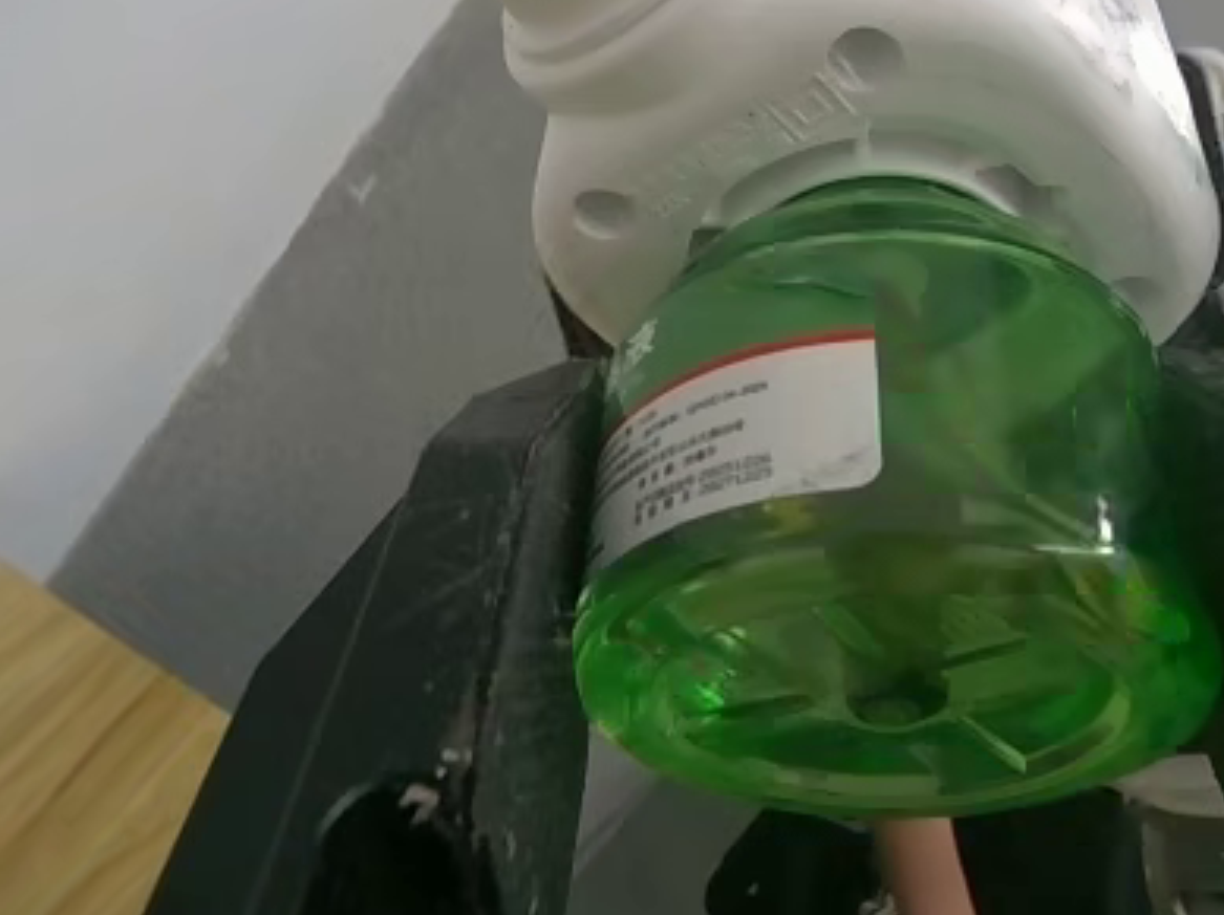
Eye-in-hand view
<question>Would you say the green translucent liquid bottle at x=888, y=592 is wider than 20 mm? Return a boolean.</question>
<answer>true</answer>
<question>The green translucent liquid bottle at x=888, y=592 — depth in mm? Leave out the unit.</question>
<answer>73</answer>
